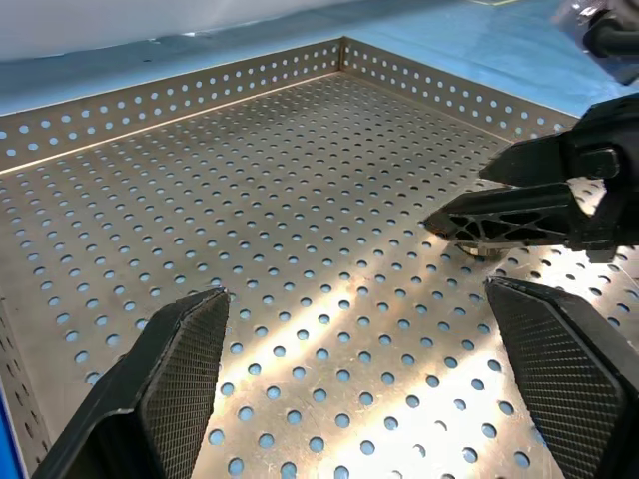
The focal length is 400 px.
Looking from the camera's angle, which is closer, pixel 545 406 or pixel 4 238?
pixel 545 406

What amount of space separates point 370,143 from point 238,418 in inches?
10.58

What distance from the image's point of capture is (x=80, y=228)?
0.854ft

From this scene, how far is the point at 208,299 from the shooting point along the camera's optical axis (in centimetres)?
9.2

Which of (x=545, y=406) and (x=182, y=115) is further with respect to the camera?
(x=182, y=115)

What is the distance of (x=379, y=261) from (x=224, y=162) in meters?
0.160

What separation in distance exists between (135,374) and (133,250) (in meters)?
0.204

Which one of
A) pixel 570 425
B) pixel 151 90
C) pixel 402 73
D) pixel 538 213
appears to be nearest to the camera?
pixel 570 425

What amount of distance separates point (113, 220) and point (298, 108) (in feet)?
0.723

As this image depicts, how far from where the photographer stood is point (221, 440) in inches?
6.66

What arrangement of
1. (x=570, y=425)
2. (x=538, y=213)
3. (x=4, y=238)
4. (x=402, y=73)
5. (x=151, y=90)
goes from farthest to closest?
(x=402, y=73) → (x=151, y=90) → (x=4, y=238) → (x=538, y=213) → (x=570, y=425)

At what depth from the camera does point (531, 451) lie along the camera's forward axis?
176 mm

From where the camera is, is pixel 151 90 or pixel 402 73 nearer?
pixel 151 90

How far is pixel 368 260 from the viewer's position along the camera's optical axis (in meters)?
0.253

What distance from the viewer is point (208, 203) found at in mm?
288

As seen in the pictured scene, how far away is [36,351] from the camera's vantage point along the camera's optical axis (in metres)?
0.195

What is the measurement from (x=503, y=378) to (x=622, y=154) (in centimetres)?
11.9

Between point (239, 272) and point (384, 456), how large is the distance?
5.03 inches

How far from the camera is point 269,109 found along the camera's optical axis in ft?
1.314

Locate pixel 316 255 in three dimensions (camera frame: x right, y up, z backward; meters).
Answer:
(-0.004, -0.008, -0.253)

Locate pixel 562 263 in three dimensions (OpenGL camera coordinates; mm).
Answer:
(160, -14, -261)

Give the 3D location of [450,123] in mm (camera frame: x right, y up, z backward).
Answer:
(135, 126, -412)

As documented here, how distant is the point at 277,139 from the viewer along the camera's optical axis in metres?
0.360
